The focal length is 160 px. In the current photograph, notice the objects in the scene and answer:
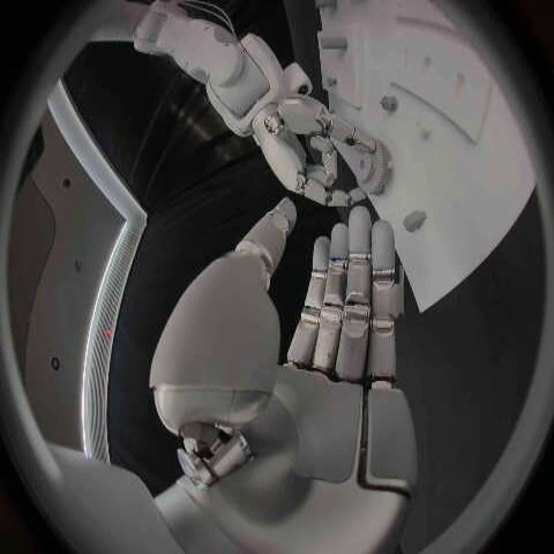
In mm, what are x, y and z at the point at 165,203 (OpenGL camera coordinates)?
(-1217, 628, -1348)

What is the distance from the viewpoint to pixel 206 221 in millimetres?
1050

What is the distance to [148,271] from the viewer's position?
42.06 inches

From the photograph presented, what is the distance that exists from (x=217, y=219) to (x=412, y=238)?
42.86 inches

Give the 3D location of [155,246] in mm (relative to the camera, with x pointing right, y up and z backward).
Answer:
(-1122, 224, -1146)

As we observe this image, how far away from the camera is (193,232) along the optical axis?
104.5cm

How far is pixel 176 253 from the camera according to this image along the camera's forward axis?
102.6 cm

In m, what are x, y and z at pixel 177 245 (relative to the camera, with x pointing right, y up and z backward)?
(-0.791, 0.198, -1.053)

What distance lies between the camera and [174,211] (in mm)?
1236

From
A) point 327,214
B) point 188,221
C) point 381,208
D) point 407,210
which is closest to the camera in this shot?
point 407,210

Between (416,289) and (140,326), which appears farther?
(140,326)

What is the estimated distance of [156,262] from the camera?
1.07 metres

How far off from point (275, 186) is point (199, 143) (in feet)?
2.42

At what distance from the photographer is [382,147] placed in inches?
5.85

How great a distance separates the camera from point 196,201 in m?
1.19

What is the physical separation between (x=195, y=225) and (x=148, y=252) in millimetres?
611

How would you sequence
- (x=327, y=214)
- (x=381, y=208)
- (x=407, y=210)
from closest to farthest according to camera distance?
1. (x=407, y=210)
2. (x=381, y=208)
3. (x=327, y=214)

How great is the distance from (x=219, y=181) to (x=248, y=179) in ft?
0.98

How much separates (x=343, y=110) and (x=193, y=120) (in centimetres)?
120.2

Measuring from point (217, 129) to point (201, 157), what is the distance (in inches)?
10.32

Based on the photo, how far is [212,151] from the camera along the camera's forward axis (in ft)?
3.62

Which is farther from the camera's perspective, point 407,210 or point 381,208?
point 381,208
